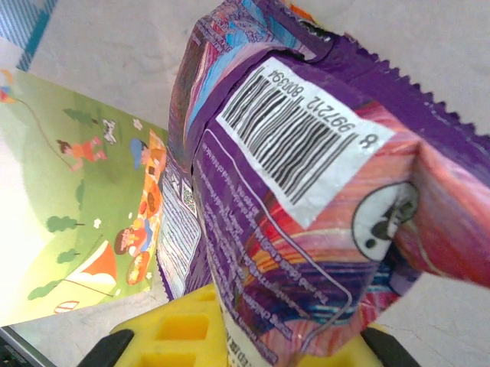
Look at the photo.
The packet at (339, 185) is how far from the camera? About 4.7 cm from the camera.
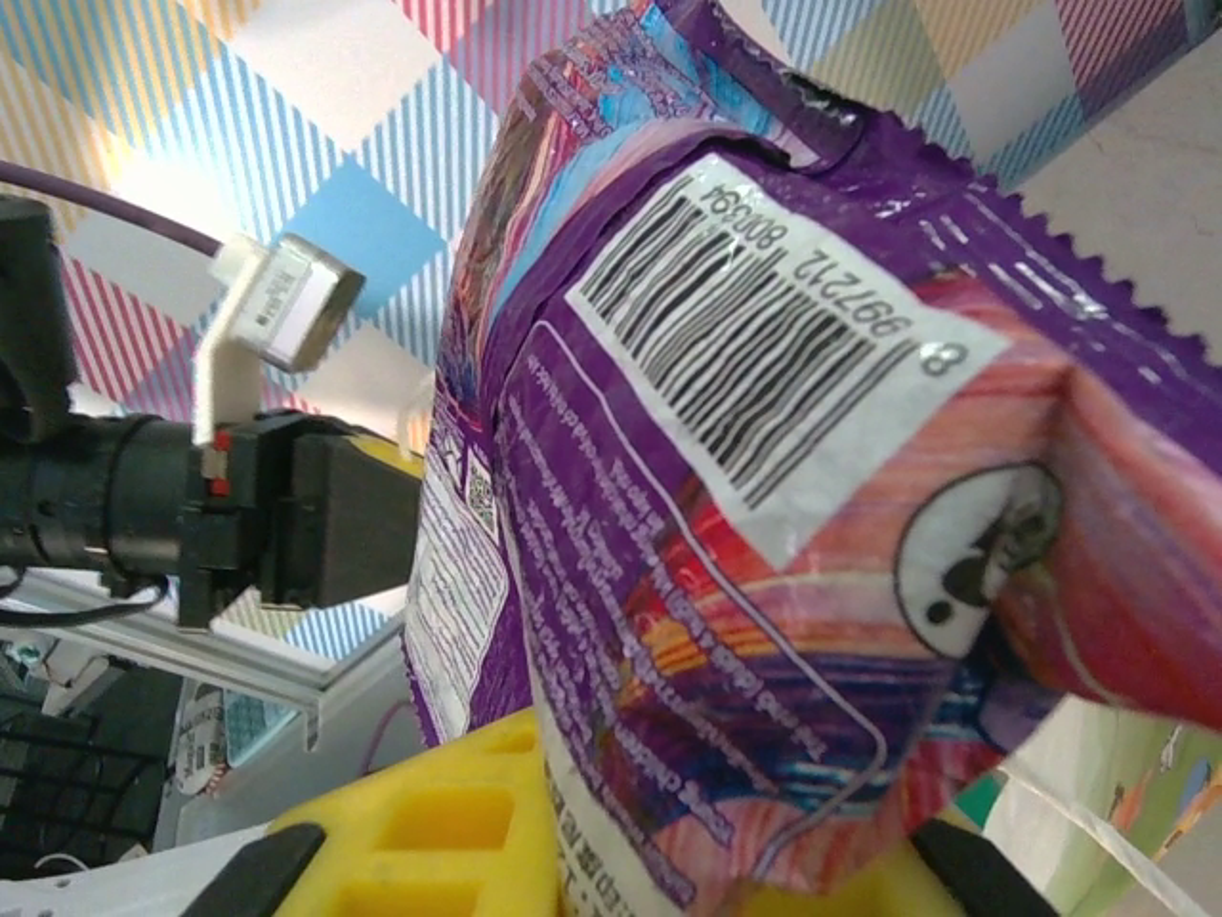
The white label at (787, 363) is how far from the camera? About 5.0 cm from the camera.
